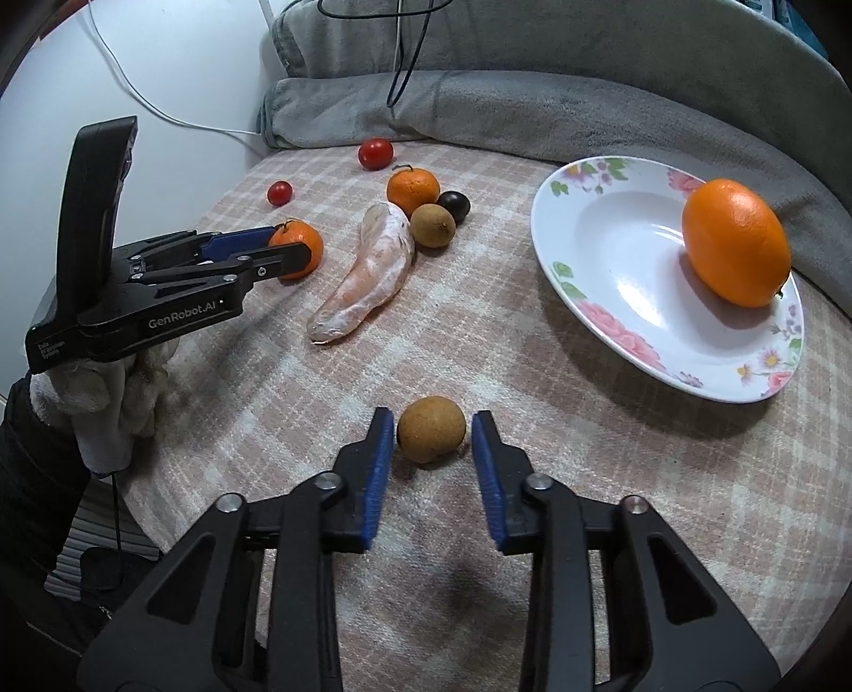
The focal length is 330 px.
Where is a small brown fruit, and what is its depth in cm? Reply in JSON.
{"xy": [430, 429], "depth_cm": 11.8}
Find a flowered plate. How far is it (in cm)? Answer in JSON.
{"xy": [629, 277], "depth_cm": 15.8}
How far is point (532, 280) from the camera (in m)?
0.175
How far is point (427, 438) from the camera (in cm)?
11.7
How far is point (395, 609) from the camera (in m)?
0.097
